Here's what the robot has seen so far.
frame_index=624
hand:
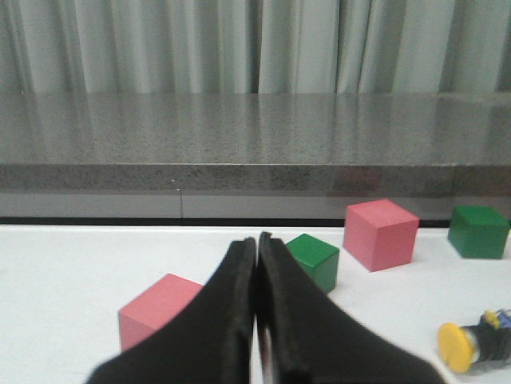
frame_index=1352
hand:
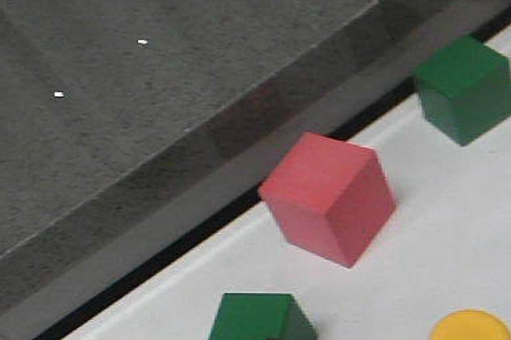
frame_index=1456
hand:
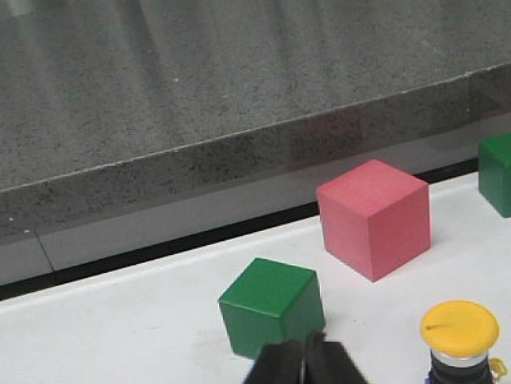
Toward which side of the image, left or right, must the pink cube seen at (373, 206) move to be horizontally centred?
left
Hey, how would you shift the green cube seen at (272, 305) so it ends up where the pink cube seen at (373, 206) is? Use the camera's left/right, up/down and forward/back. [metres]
right: 0.070, up: 0.064, forward: 0.053
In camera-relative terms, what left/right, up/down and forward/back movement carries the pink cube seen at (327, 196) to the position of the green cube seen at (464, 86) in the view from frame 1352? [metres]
right: 0.095, up: 0.076, forward: 0.027
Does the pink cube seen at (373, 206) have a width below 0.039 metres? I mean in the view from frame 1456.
Nope
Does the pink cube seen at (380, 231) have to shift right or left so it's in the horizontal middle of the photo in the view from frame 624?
left
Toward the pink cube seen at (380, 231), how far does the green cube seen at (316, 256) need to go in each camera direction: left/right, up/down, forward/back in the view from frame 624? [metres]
right: 0.079, up: 0.020, forward: 0.041
